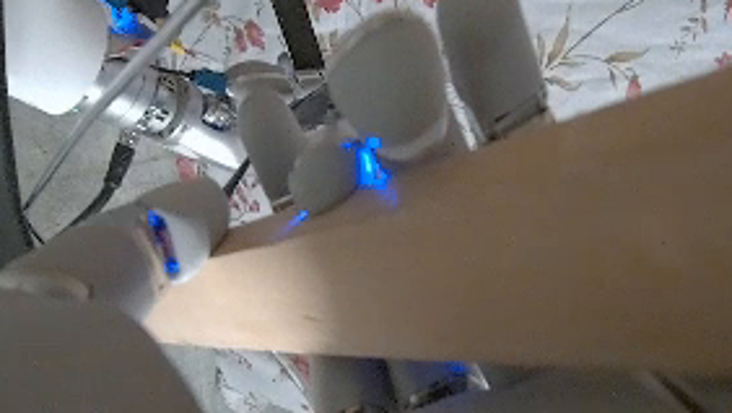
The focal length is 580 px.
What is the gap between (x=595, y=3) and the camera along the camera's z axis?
54.2 centimetres

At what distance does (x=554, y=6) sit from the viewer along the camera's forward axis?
56.5cm

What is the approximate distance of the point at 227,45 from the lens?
0.839 metres

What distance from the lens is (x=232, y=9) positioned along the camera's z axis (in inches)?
32.08

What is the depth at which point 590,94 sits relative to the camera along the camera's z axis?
22.15 inches

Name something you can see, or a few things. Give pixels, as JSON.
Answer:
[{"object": "bar", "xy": [728, 211]}]

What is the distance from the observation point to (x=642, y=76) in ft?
1.744

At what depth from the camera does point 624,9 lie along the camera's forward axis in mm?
530

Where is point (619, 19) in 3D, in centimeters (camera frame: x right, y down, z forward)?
(23.2, -15.5, 53.4)

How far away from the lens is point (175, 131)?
0.445m
